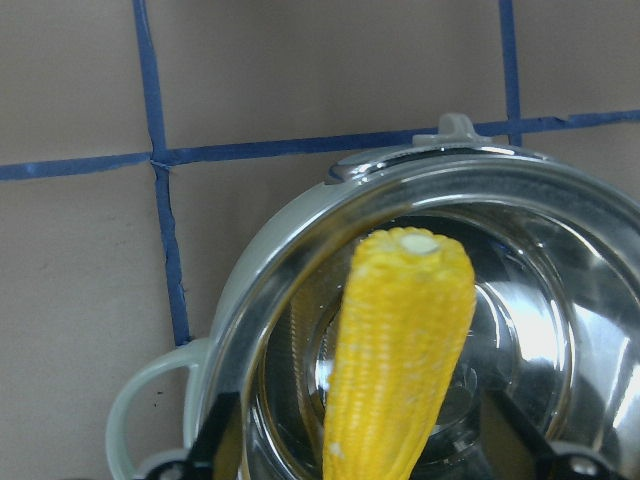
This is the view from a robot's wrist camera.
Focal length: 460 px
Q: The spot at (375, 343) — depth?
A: Somewhere near 7.7 inches.
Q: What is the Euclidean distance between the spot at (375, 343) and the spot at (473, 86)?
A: approx 8.2 inches
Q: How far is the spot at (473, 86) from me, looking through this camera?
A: It's about 12.5 inches away.
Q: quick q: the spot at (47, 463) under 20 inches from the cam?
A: yes
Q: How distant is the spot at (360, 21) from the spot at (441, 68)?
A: It comes to 2.5 inches.
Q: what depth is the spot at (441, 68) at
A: 12.3 inches from the camera.
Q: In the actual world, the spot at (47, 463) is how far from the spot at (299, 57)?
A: Somewhere around 12.5 inches.
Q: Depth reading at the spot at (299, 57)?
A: Approximately 11.8 inches.
